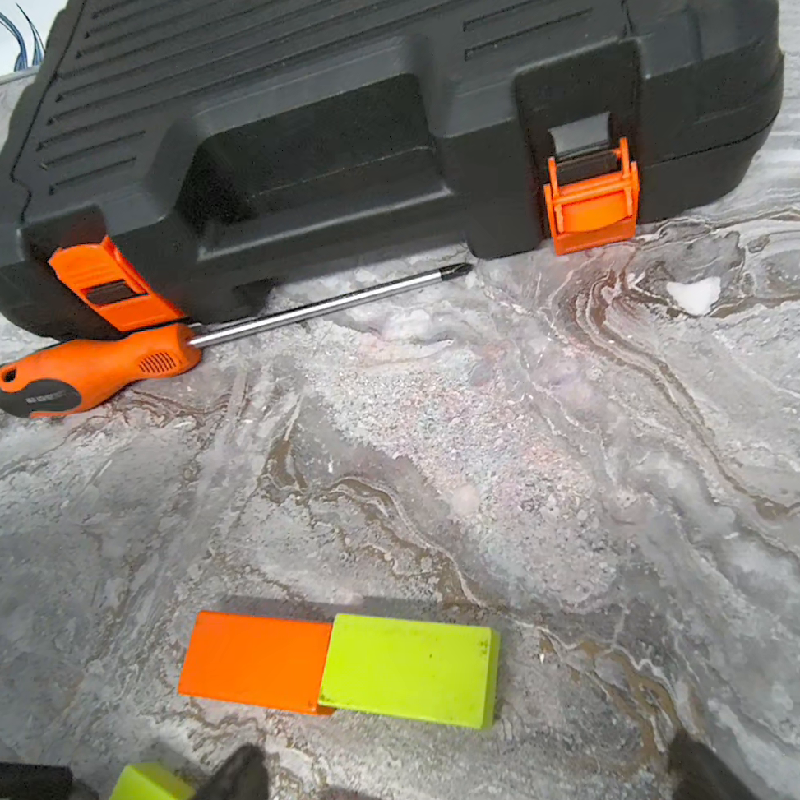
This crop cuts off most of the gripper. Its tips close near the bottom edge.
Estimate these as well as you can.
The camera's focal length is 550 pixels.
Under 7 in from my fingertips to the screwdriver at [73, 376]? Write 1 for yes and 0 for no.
0
